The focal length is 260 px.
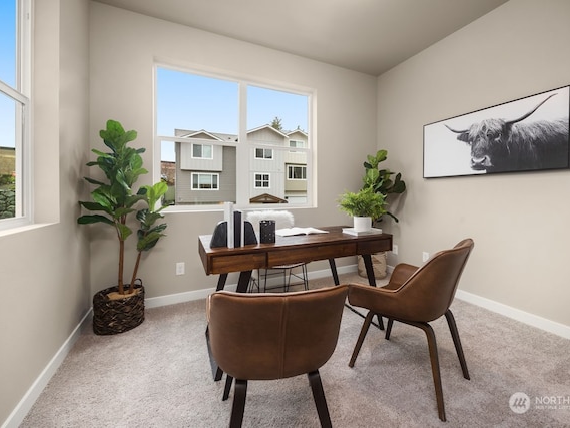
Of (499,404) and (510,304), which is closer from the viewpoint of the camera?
(499,404)

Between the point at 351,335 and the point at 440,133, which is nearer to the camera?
the point at 351,335

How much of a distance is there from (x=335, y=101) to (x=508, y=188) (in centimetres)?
226

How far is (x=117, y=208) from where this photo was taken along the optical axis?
215cm

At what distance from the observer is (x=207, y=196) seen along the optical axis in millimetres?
3003

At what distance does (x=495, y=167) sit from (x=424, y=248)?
47.4 inches

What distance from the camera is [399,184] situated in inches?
132

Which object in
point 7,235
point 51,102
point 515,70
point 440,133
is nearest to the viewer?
point 7,235

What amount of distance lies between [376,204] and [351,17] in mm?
1945

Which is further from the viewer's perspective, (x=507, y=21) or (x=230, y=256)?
(x=507, y=21)

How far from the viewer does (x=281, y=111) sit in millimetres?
3390

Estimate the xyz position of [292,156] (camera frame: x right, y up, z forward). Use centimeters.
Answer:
(10, 76, 344)

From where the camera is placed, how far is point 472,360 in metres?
1.74

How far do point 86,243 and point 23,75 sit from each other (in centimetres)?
132

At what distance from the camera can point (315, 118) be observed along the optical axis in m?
3.48

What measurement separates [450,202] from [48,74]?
3.67 metres

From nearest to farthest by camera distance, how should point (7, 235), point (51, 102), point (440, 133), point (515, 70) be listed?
point (7, 235), point (51, 102), point (515, 70), point (440, 133)

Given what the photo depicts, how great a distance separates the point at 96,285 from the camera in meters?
2.48

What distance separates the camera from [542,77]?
210 centimetres

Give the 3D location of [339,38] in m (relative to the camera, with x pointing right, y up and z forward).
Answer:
(0.62, 1.98, 2.92)

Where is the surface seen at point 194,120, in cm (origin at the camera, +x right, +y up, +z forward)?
(-99, 104, 294)

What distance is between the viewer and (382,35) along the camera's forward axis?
112 inches

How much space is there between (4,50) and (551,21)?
3781 millimetres
